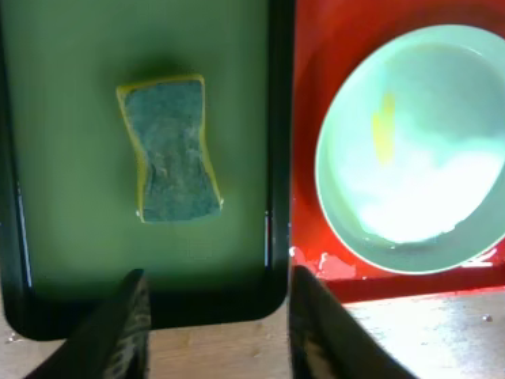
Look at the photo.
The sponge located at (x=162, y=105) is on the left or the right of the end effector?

Left, judging by the image.

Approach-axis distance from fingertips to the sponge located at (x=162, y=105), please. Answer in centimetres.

About 18.7 cm along the axis.

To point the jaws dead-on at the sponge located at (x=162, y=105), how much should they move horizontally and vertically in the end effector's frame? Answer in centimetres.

Go 3.9 cm to the left and 3.3 cm down.

